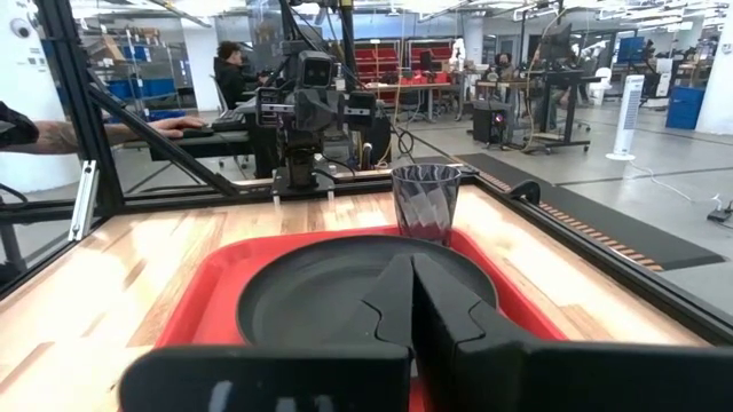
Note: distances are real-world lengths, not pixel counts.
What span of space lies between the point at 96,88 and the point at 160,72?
4200 millimetres

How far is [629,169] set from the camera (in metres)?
3.437

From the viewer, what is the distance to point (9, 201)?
0.684m

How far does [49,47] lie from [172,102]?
421.1 centimetres

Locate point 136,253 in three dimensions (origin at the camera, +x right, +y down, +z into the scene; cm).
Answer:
(-33.6, 6.2, 53.7)

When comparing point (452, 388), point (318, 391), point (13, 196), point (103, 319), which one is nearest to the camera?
point (318, 391)

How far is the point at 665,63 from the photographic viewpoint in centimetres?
443.6

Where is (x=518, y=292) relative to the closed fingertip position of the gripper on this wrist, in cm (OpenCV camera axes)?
(13.6, 6.2, 25.5)

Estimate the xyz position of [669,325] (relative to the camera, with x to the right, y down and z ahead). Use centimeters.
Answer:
(28.0, 10.7, 34.3)

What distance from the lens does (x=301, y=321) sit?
36.7cm

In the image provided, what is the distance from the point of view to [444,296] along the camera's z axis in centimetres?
7.7

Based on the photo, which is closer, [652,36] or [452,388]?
[452,388]

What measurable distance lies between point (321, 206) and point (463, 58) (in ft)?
14.219

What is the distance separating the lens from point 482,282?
0.367 metres

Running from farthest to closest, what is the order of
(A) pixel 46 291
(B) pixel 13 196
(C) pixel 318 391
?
(B) pixel 13 196 → (A) pixel 46 291 → (C) pixel 318 391

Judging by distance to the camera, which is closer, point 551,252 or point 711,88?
point 551,252

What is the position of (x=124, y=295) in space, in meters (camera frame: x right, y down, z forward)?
(-0.288, 0.100, 0.436)

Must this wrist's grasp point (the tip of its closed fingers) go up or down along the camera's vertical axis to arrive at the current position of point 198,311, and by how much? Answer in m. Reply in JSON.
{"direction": "down", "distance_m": 0.088}

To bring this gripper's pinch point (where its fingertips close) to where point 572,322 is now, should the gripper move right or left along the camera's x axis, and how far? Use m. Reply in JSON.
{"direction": "right", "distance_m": 0.184}

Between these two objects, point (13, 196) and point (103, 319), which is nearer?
point (103, 319)

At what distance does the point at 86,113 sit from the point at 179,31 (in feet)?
14.198

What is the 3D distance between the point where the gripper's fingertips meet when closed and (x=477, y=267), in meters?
0.300

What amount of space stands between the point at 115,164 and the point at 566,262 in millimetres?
754

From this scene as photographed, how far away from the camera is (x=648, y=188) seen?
9.889 ft

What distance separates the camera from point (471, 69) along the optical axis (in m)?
4.451

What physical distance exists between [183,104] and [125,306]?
180.68 inches

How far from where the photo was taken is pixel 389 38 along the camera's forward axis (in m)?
4.291
